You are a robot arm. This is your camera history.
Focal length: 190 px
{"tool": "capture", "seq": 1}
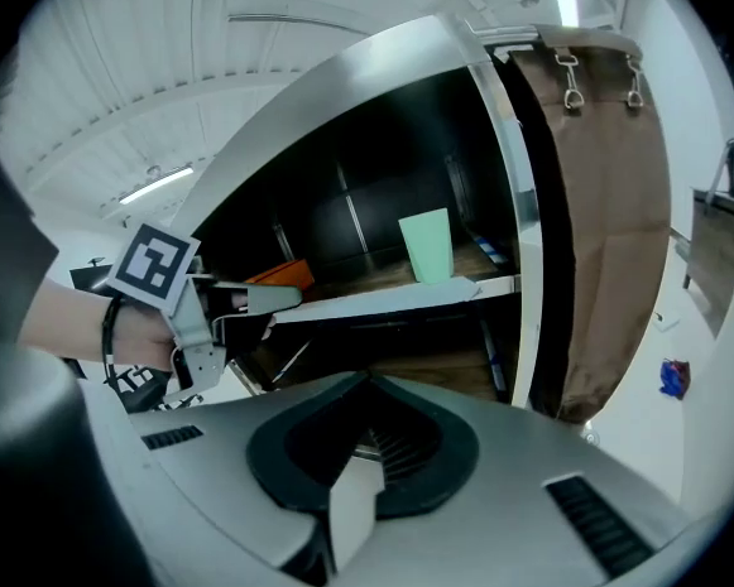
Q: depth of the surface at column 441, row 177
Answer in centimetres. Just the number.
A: 49.1
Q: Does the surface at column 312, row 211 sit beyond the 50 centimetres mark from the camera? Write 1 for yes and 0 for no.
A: 1
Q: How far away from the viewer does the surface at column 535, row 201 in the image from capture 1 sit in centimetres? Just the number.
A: 13.1
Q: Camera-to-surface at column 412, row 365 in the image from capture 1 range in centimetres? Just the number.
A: 52.5
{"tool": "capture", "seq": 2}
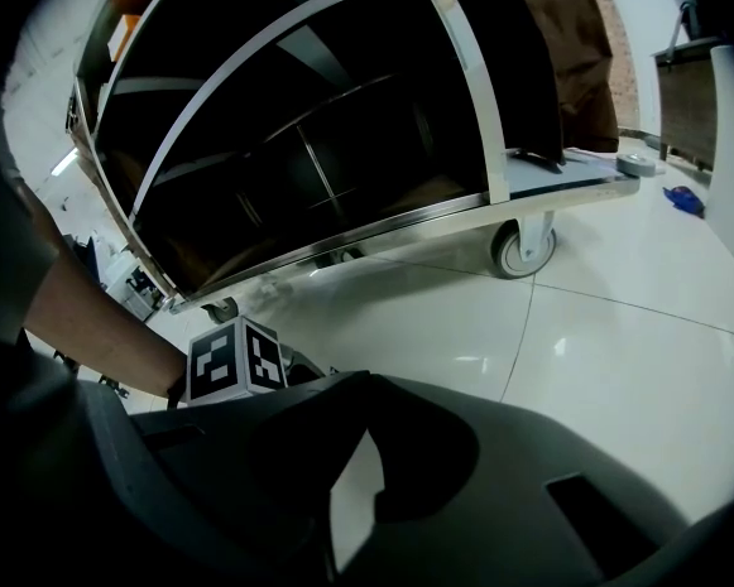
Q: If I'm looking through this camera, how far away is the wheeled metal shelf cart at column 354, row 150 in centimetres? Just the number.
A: 46.9
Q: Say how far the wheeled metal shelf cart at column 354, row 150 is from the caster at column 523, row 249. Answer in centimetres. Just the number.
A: 50.6
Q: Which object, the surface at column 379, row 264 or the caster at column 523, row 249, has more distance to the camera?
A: surface at column 379, row 264
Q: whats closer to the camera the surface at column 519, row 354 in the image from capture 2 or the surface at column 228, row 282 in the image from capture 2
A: surface at column 519, row 354 in the image from capture 2
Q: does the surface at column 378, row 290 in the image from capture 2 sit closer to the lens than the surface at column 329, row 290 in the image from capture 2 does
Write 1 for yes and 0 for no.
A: 1
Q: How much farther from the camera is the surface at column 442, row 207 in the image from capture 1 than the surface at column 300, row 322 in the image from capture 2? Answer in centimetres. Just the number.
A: 8.9
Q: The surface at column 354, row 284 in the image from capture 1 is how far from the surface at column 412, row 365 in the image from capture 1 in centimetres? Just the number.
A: 31.6
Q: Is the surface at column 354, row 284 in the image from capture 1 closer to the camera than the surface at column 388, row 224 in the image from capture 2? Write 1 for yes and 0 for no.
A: 0
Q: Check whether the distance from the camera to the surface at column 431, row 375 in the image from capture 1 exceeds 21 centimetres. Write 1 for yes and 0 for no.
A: 1
